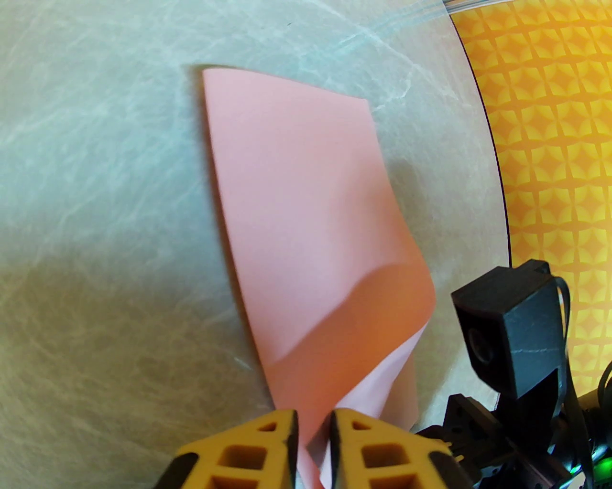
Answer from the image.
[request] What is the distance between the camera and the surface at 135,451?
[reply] approximately 6.6 centimetres
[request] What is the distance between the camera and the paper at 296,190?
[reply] approximately 11.1 centimetres
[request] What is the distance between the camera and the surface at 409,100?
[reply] approximately 18.8 centimetres
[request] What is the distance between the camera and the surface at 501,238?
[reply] approximately 38.4 centimetres
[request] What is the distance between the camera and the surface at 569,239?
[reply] approximately 40.9 centimetres
